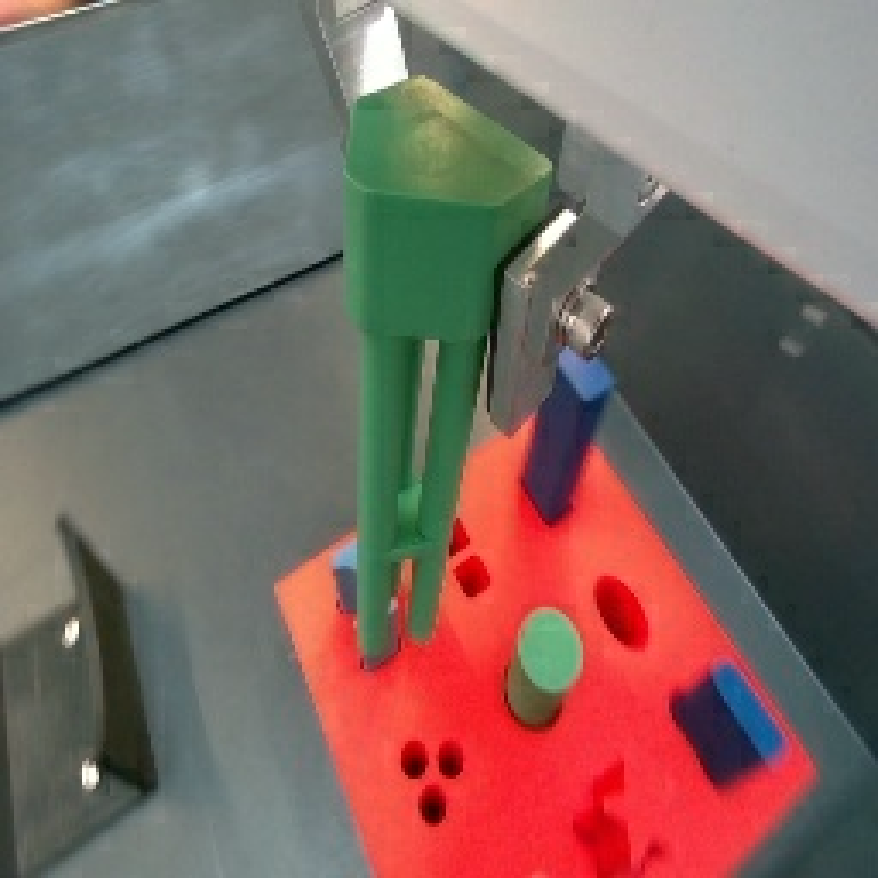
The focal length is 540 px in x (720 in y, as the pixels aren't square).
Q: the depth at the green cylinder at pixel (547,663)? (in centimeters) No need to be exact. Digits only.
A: 27
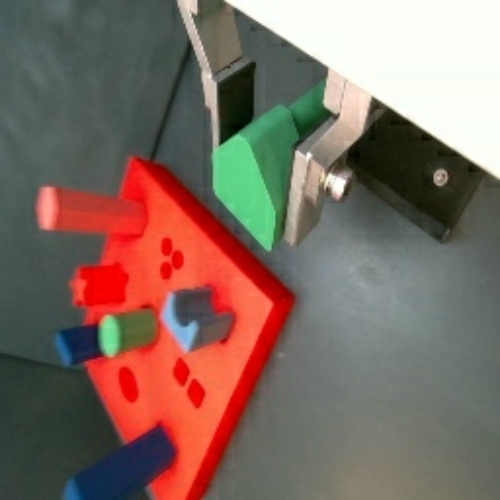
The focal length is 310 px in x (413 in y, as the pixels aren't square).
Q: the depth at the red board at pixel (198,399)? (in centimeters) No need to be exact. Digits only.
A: 32
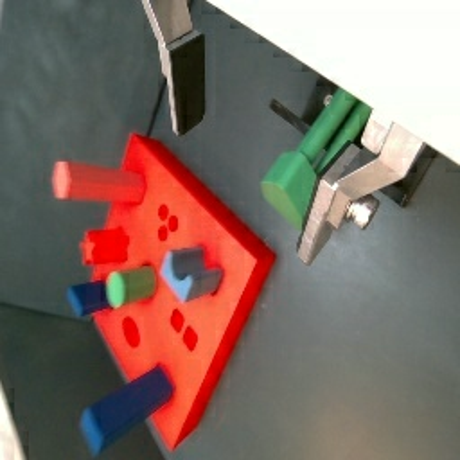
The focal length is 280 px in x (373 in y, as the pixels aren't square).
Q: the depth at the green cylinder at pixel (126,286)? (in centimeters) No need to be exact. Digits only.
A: 33
